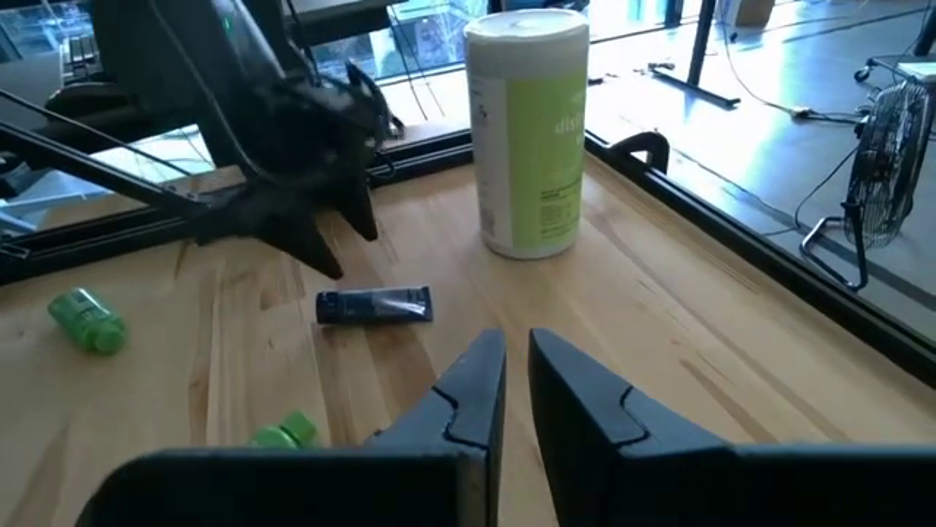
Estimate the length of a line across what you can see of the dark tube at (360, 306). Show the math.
Actual span: about 10.1 cm
Edge pixels: (316, 309), (430, 303)
Span in pixels = sqrt((430 - 316)^2 + (309 - 303)^2) = 114 px
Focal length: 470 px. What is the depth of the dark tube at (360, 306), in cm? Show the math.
Depth = focal length * actual span / span in pixels = 470 * 10.1 / 114 = 41.6 cm
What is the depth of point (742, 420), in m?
0.33
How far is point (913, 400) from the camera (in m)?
0.33
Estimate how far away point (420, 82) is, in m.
3.42
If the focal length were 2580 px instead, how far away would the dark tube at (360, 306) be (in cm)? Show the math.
Depth = focal length * actual span / span in pixels = 2580 * 10.1 / 114 = 228.6 cm
